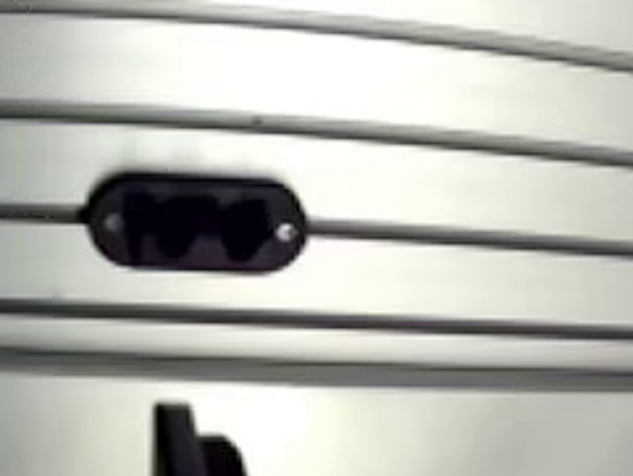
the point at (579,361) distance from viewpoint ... 559mm
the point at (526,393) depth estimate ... 545mm
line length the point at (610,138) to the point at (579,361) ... 130mm
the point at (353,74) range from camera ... 469mm
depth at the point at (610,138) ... 509mm
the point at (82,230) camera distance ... 470mm
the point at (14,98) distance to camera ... 439mm
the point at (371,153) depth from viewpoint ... 485mm
